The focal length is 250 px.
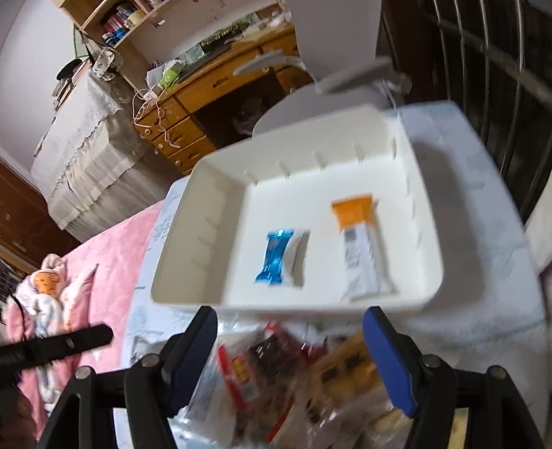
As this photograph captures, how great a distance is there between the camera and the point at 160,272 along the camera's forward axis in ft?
0.963

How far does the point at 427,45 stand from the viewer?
55.7 centimetres

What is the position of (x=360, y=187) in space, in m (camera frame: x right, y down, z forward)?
(0.111, -0.051, 0.321)

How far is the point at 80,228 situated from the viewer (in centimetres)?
180.6

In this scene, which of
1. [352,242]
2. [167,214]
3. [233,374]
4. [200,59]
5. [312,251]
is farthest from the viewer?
[200,59]

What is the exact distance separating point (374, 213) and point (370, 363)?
18.5 centimetres

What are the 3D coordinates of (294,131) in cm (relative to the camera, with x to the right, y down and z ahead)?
(2.4, -12.5, 32.4)

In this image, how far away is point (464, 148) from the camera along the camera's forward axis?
273 mm

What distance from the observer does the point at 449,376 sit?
5.5 cm

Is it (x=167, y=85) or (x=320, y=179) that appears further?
(x=167, y=85)

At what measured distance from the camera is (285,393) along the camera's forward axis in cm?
21.3

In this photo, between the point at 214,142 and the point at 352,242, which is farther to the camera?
the point at 214,142

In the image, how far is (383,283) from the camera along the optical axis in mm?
232

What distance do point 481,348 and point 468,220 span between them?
0.468ft

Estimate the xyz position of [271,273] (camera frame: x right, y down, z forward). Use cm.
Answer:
(-0.5, 5.8, 29.8)

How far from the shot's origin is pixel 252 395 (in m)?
0.203

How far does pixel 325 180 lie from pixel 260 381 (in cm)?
27.4

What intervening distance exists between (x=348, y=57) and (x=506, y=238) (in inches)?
27.56

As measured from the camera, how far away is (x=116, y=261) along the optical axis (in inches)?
32.01

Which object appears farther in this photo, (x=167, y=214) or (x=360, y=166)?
(x=167, y=214)

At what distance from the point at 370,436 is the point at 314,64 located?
102.9 centimetres

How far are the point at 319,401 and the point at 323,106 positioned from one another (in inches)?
33.63

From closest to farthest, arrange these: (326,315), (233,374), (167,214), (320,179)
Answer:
(326,315)
(233,374)
(320,179)
(167,214)
